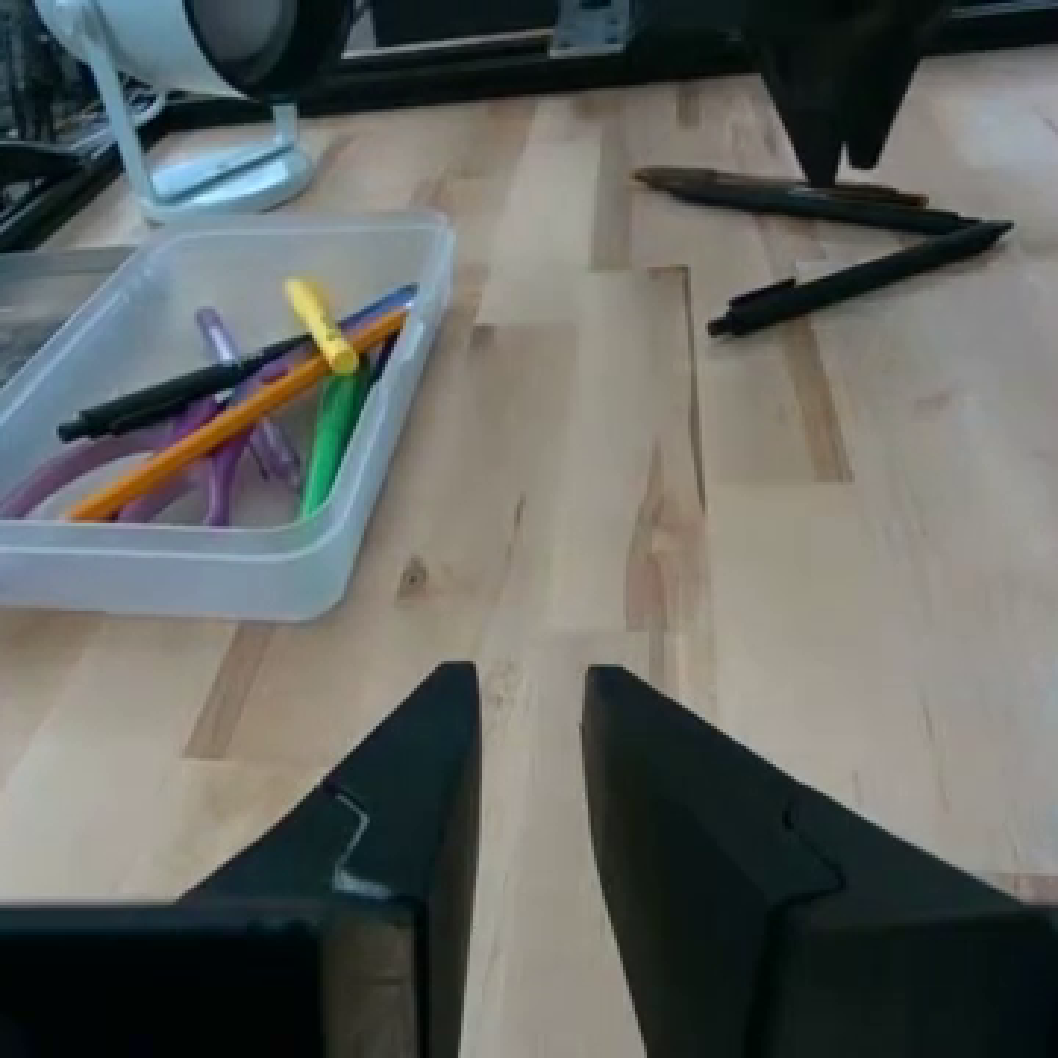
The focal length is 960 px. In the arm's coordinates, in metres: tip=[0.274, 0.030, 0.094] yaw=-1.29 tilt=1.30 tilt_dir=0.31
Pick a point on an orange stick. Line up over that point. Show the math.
Orange stick: at (236, 421)
Going straight down, the gripper lands: below the picture
Offset right in the picture ≈ -0.086 m
Offset up in the picture ≈ 0.197 m
Picture right, in the arm's axes = (cos(yaw), sin(yaw)) = (cos(-1.29), sin(-1.29)) = (0.277, -0.961)
Picture up, in the arm's axes = (-sin(yaw), cos(yaw)) = (0.961, 0.277)
Move = offset right × picture right + offset up × picture up = -0.086 × (0.277, -0.961) + 0.197 × (0.961, 0.277) = (0.165, 0.137) m
New position = tip + move = (0.274, 0.030) + (0.165, 0.137) = (0.439, 0.167) m
Distance to move = √(0.165² + 0.137²) = 0.214 m
Lined up before moving (within 0.02 m)? 0.214 ≥ 0.02, so no
